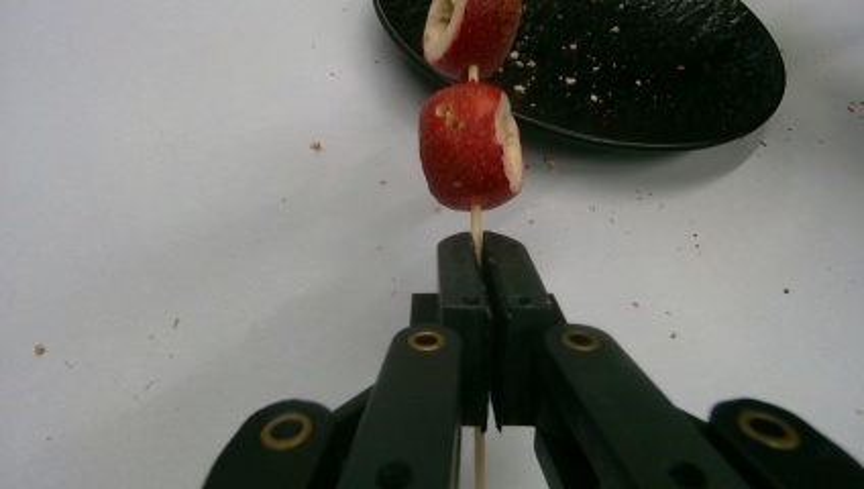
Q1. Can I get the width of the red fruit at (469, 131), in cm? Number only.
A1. 2.1

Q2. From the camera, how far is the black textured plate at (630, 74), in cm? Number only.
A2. 21.7

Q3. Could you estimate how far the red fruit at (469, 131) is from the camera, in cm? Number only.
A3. 9.0

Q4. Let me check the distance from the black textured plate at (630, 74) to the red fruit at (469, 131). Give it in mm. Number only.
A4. 168

